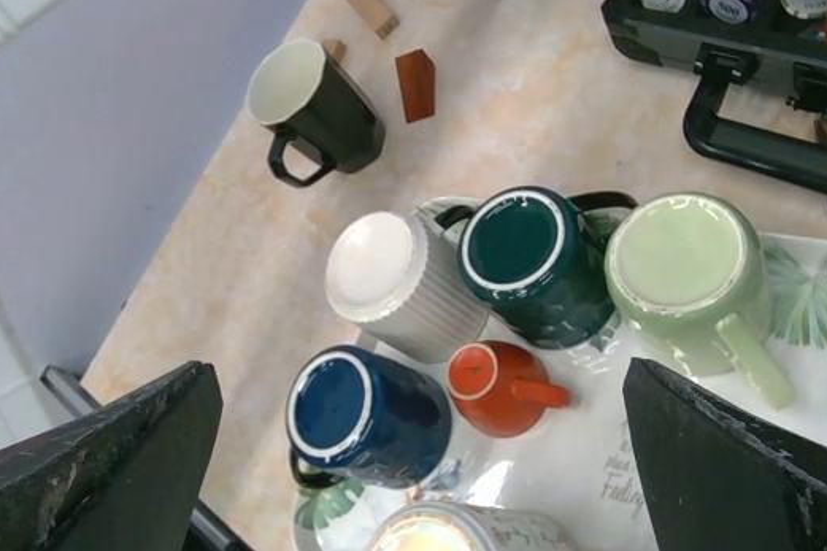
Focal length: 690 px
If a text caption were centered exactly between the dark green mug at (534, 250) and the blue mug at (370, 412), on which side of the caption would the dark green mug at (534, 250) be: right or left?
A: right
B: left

A

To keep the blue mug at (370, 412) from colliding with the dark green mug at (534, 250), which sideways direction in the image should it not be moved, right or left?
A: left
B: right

B

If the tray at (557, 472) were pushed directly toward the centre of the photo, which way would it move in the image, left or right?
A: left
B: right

A

